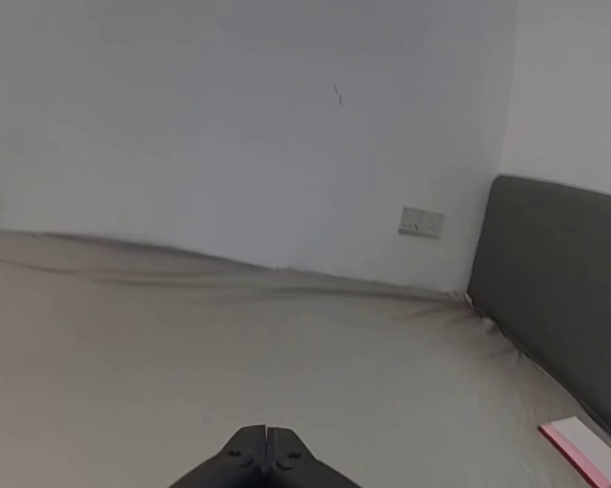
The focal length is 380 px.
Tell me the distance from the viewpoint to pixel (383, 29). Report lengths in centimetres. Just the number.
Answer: 126.1
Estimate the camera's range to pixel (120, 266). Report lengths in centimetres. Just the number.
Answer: 111.6
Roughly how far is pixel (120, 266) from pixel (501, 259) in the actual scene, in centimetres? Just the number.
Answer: 128.9
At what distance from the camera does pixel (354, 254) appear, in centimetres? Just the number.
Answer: 144.8
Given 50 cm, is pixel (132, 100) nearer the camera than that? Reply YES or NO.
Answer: NO.
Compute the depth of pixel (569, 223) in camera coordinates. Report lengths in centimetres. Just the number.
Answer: 94.3
